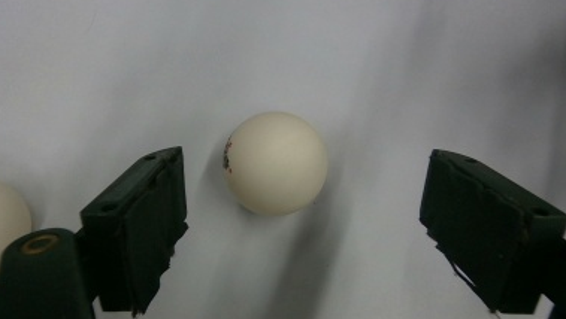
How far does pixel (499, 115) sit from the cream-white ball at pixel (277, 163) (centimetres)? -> approximately 12.2cm
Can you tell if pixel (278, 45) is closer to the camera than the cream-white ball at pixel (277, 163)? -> no
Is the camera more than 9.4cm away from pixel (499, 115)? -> yes
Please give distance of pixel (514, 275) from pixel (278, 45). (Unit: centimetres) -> approximately 13.3cm
